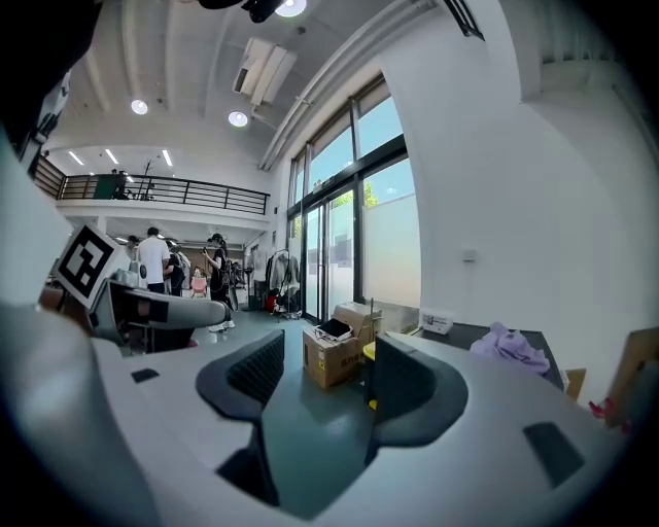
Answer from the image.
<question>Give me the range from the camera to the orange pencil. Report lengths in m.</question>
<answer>No orange pencil visible.</answer>
